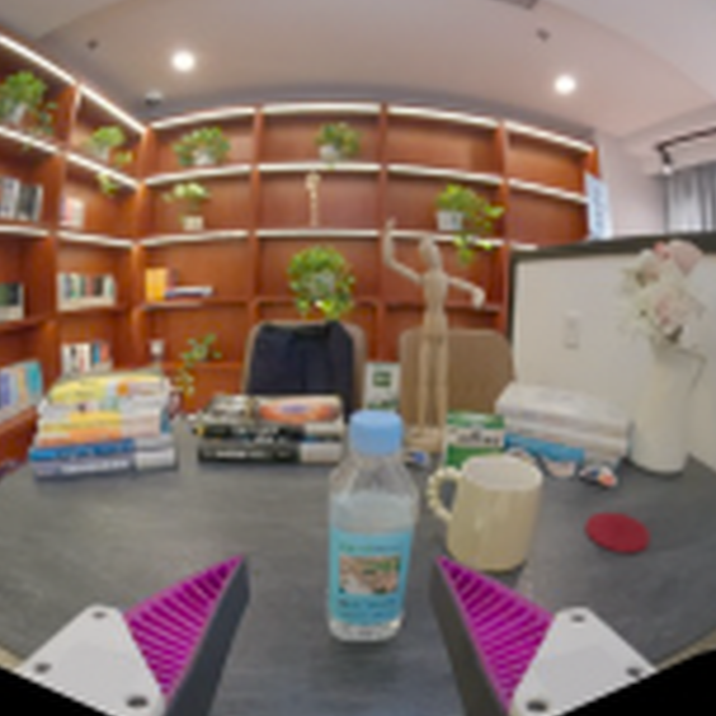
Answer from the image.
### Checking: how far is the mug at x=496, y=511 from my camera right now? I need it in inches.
12.6 inches

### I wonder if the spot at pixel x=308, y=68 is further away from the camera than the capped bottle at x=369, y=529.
yes

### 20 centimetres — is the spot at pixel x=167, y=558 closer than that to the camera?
no

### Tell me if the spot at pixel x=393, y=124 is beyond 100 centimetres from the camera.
yes

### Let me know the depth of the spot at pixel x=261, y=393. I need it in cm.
120.9 centimetres

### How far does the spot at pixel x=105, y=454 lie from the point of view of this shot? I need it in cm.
48.7 centimetres

